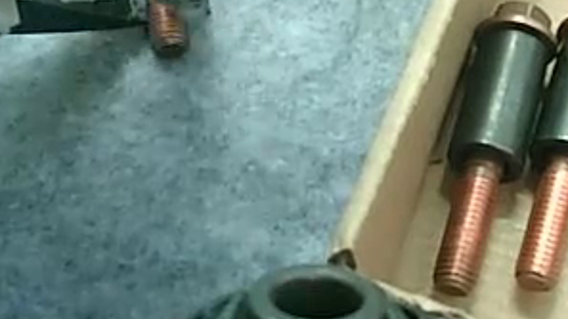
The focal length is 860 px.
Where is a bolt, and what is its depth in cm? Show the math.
Position in the image: (513, 42)
Edge pixels: (452, 139), (524, 158)
Apparent span = √((524 − 452)² + (158 − 139)²) = 74 px
Real span ≈ 1.7 cm
Depth = focal length × real span ÷ apparent span = 860 × 1.7 ÷ 74 = 19.8 cm
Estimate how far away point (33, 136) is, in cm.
21.5
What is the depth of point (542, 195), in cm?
19.6
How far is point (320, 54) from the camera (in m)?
0.227
